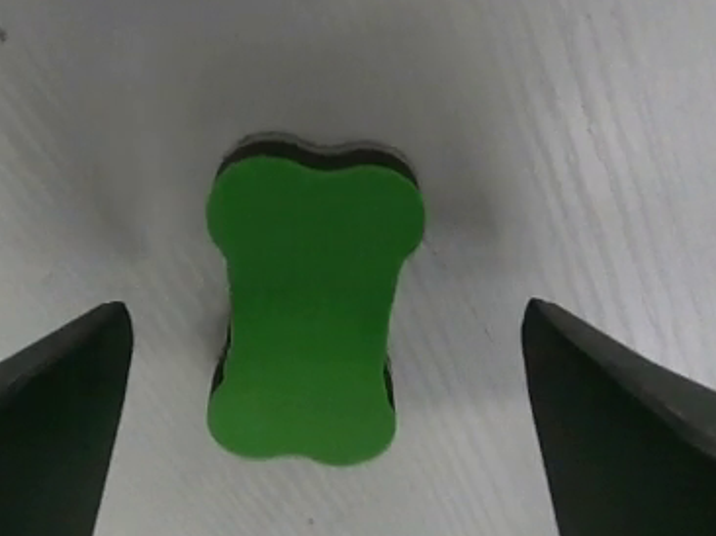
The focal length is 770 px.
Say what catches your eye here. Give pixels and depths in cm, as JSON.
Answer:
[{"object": "block", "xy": [312, 306], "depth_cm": 15.5}]

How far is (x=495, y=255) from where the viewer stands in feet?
0.546

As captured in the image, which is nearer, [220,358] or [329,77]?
[329,77]

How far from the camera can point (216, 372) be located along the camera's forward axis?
6.69 inches

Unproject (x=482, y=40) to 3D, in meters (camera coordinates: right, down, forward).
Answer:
(0.023, -0.043, 0.143)

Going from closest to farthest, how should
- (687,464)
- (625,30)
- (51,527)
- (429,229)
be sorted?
(687,464), (51,527), (625,30), (429,229)

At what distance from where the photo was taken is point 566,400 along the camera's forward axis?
0.129 m

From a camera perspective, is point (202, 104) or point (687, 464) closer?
point (687, 464)

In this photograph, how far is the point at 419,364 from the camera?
0.181 m

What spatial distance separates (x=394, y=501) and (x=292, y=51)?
120 millimetres

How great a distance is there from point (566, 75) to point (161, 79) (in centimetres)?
7.9

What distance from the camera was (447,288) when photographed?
0.170 meters

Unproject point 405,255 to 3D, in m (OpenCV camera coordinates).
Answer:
(0.009, -0.003, 0.150)

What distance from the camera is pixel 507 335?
0.177 meters

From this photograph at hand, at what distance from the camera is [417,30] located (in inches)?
5.60

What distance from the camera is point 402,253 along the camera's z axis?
0.492 feet

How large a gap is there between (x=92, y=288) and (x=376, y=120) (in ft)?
0.243

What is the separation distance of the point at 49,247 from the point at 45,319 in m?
0.019
